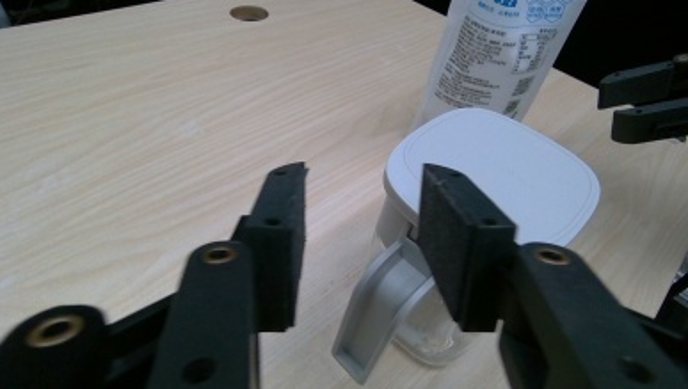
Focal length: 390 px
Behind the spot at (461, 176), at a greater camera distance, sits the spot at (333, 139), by 242 millimeters.
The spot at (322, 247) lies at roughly 261 millimeters from the camera.
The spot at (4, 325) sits 201 millimeters from the camera.
